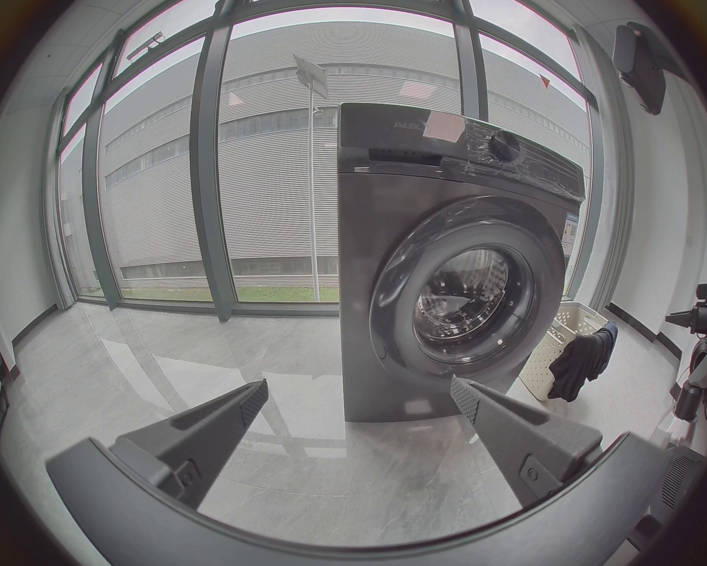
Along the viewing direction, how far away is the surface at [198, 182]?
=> Depth: 79.2 centimetres.
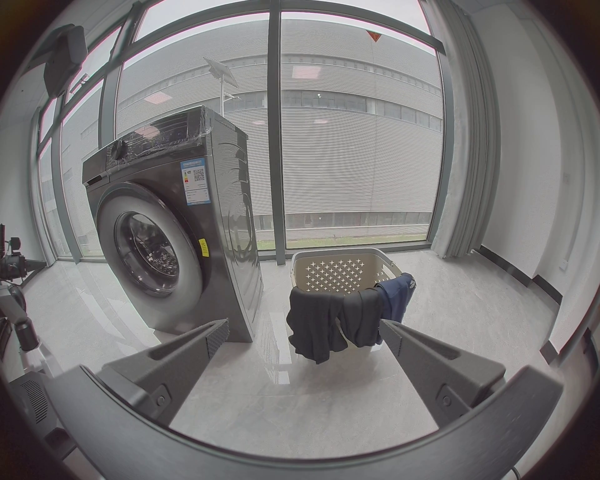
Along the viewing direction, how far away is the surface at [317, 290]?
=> Depth: 73.5 centimetres.
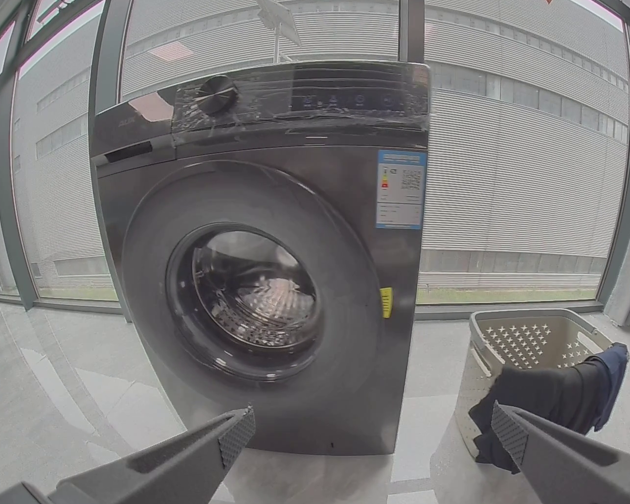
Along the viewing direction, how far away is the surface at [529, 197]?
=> Depth: 98.9 centimetres.
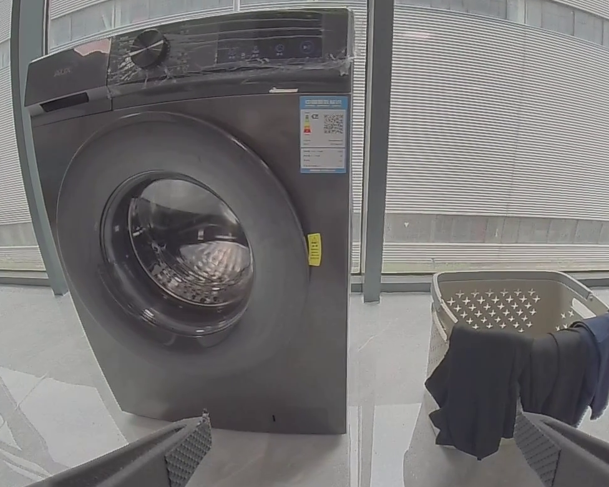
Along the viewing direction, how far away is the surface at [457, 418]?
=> Depth: 49.3 centimetres.
